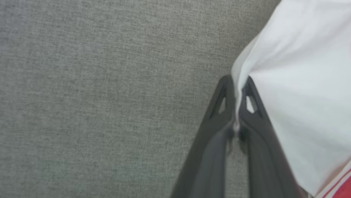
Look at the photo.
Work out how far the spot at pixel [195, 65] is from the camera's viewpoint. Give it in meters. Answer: Roughly 0.156m.
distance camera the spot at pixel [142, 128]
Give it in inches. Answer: Roughly 6.2in.
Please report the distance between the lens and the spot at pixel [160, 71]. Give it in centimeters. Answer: 15.5cm.
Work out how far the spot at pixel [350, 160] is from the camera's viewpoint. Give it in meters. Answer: Depth: 0.148m.
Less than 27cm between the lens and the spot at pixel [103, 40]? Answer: yep
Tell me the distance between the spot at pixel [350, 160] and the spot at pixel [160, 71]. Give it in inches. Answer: roughly 5.5in
